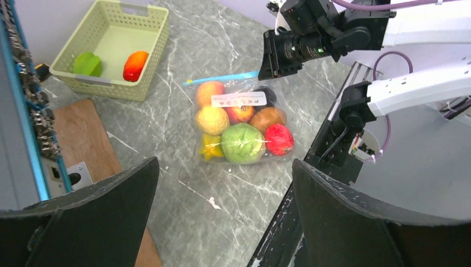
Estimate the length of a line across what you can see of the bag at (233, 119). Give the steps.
Physical span ≈ 21.4 cm
Edges: (195, 125), (284, 113)
Apparent span = sqrt((284 - 195)^2 + (125 - 113)^2) = 90 px
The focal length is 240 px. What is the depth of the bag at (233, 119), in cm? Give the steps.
Distance = focal length * physical span / apparent span = 240 * 21.4 / 90 = 57.1 cm
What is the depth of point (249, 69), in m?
0.716
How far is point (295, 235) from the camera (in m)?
0.494
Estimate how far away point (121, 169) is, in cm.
52.1
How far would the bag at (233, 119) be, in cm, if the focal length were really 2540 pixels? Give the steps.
Distance = focal length * physical span / apparent span = 2540 * 21.4 / 90 = 604.0 cm
